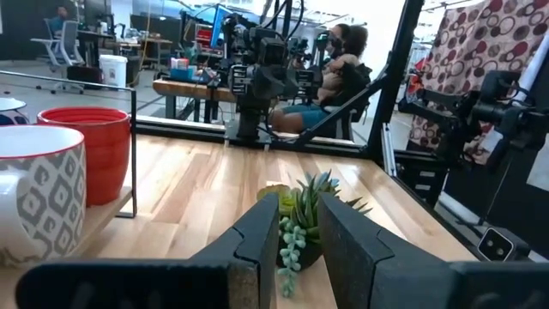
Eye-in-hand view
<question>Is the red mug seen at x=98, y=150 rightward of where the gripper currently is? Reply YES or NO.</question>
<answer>NO</answer>
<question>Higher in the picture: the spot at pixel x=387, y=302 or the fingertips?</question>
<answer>the fingertips</answer>
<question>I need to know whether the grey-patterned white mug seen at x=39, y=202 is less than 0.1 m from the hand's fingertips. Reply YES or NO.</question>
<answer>NO</answer>
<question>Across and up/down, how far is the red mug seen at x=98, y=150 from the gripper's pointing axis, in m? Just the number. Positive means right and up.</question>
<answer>[-0.201, -0.039]</answer>
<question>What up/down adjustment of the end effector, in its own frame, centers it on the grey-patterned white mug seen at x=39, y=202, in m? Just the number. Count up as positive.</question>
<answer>-0.049</answer>
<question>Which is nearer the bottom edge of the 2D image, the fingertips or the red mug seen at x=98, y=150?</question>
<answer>the fingertips</answer>
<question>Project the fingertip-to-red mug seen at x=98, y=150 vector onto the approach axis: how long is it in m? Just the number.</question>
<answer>0.183</answer>
